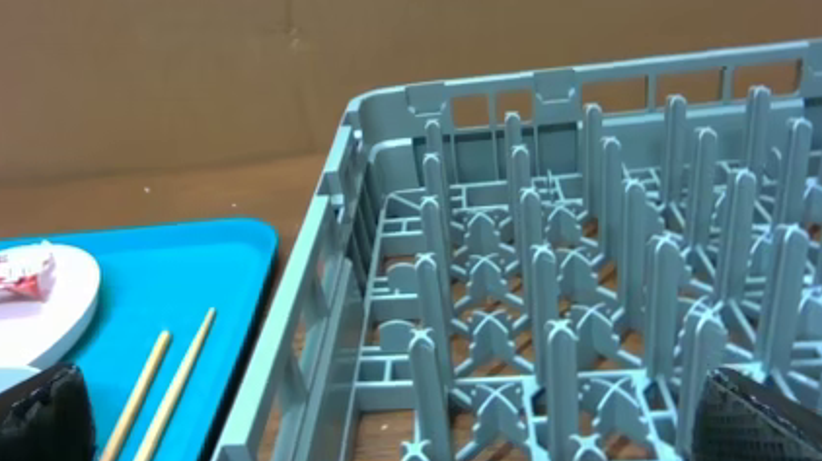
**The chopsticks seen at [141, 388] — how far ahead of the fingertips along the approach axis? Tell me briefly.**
Estimated 20.4cm.

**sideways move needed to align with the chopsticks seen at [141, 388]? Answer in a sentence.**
It's 14.4cm left.

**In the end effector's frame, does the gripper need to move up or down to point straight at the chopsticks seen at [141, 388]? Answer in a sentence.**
The gripper should go down.

